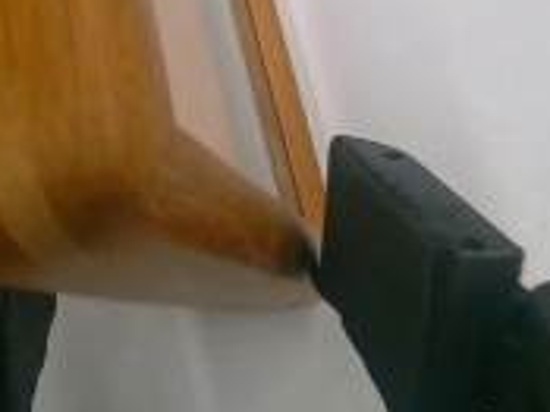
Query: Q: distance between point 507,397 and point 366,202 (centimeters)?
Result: Looks like 2.7 cm.
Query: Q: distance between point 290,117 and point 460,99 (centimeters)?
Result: Looks like 4.5 cm.
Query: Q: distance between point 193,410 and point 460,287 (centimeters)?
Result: Looks like 9.4 cm.
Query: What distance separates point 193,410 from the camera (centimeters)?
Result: Roughly 15.5 cm.
